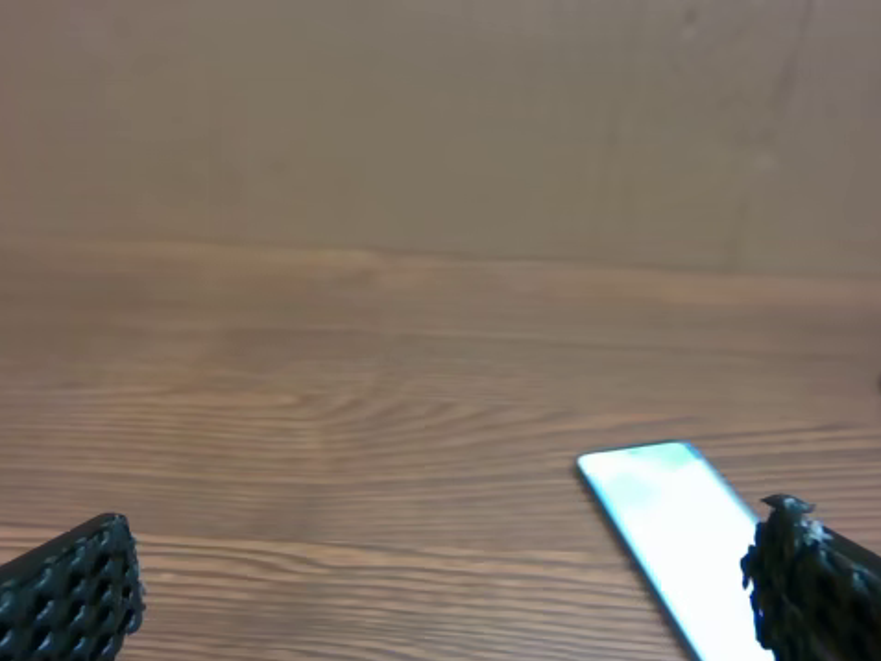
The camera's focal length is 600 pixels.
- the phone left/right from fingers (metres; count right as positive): +0.13
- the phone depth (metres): 0.31
